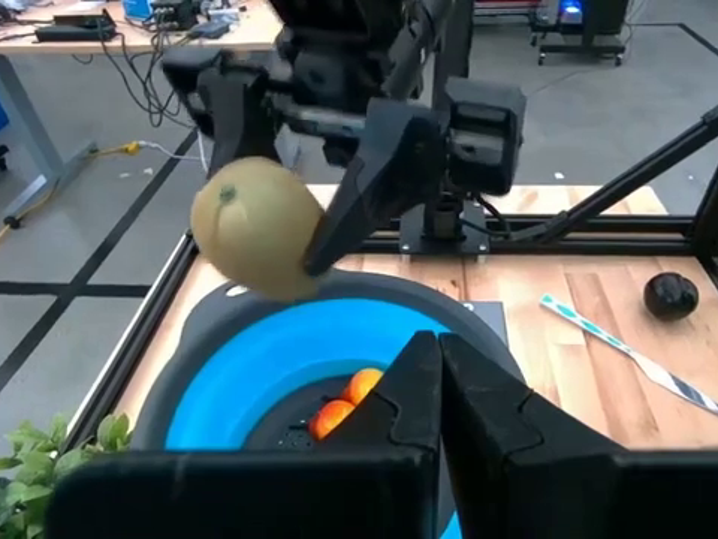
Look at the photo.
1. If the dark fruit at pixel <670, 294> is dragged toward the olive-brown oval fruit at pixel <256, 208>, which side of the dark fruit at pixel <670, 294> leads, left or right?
Left
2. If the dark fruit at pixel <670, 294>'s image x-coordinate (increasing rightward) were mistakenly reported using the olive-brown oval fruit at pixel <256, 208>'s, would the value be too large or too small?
Too small
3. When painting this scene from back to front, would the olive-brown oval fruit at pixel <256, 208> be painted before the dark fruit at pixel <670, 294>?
No
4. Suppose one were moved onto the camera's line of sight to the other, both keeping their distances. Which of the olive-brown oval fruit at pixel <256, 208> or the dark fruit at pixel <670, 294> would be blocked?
The dark fruit
